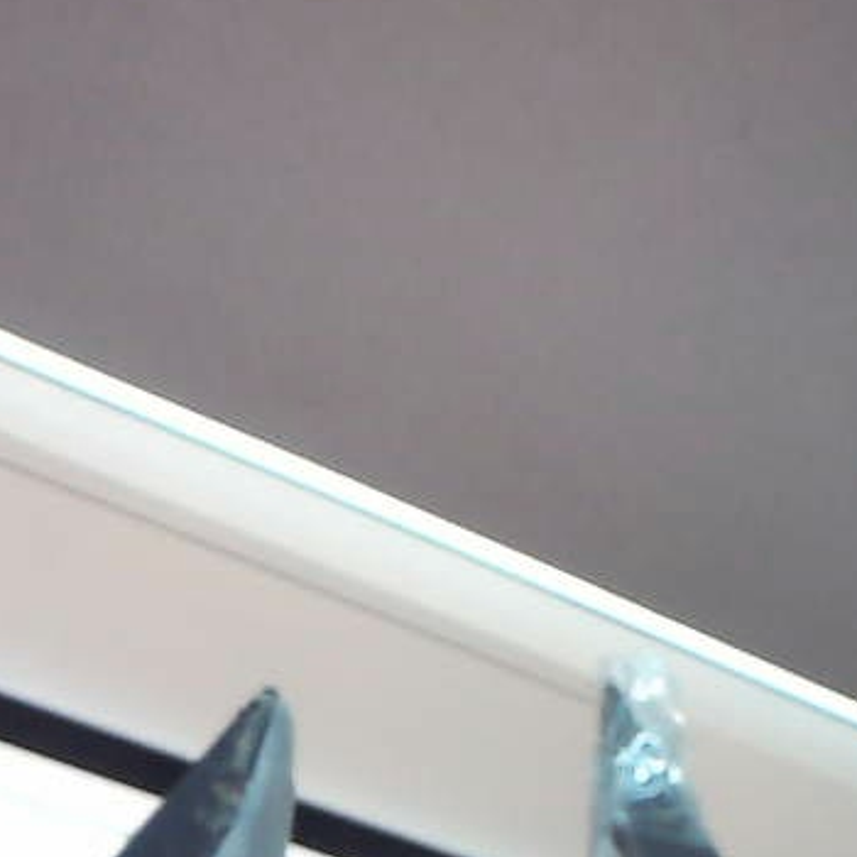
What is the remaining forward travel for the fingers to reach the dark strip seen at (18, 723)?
I'd say 0.147 metres.

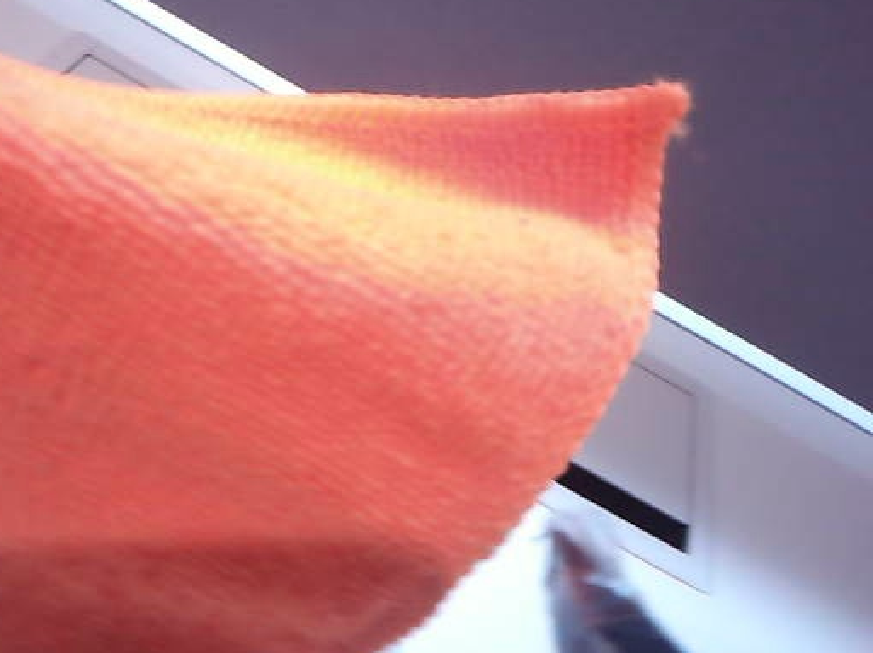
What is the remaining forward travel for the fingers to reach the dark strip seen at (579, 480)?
I'd say 0.192 metres.

